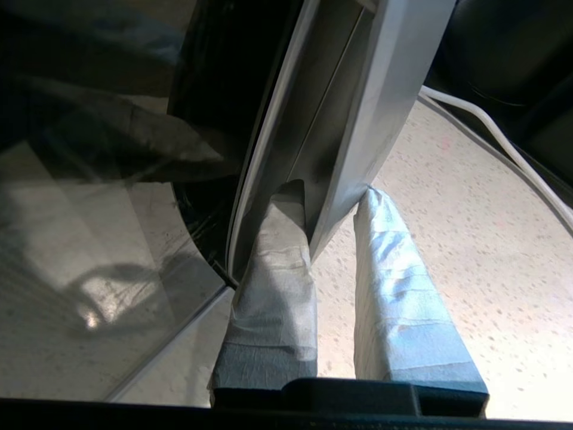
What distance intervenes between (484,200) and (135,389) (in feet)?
1.030

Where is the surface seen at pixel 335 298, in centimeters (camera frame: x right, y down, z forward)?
(3.6, 6.0, 27.6)

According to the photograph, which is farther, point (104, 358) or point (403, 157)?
point (403, 157)

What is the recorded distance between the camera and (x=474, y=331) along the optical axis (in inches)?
11.56

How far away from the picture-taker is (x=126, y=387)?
0.762 feet

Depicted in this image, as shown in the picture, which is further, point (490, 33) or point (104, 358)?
point (490, 33)

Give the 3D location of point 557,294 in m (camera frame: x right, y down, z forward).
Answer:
(0.233, 0.069, 0.324)

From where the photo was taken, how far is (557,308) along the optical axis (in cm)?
31.9

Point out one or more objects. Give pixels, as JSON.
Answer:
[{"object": "white cable", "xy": [534, 180]}]

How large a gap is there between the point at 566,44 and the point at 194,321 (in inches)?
14.27

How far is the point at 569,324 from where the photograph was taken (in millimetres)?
316

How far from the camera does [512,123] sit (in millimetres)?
364

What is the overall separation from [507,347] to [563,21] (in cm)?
25.8

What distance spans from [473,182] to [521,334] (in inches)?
5.26

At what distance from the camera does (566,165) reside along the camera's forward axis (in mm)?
348

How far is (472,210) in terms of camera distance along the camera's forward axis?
33.5 cm

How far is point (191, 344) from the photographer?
25.0 centimetres
